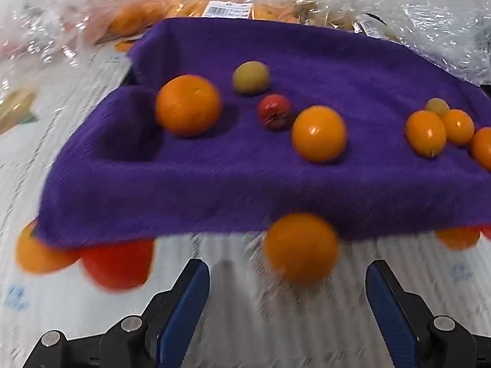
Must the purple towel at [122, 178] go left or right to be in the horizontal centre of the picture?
Right.

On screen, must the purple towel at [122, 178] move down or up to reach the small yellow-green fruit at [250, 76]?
Up.

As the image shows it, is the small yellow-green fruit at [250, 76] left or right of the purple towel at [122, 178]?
Right.

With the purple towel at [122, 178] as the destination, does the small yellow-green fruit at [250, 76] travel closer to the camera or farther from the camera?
Closer.

